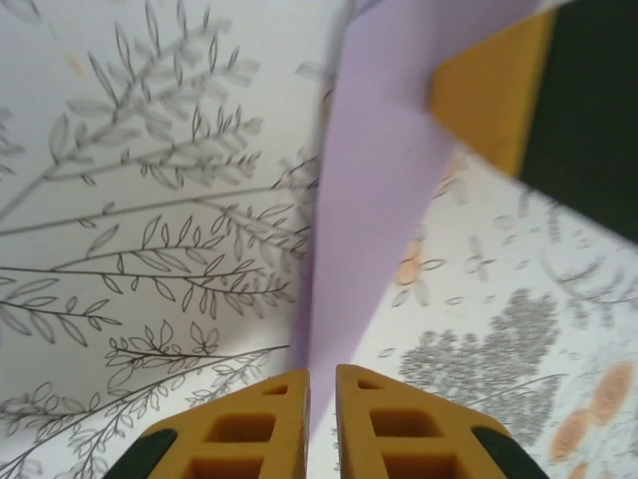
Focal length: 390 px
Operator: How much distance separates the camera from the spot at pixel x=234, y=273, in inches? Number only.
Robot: 4.1
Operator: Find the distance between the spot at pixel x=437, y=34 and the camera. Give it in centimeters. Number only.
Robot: 11.6
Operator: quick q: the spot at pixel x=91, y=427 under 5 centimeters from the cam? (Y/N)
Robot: N
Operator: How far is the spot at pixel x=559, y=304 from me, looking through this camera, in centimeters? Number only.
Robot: 17.9
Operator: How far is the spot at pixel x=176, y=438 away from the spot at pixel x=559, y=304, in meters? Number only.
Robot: 0.179
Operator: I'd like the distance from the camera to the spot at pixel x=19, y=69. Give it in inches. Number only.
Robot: 2.9
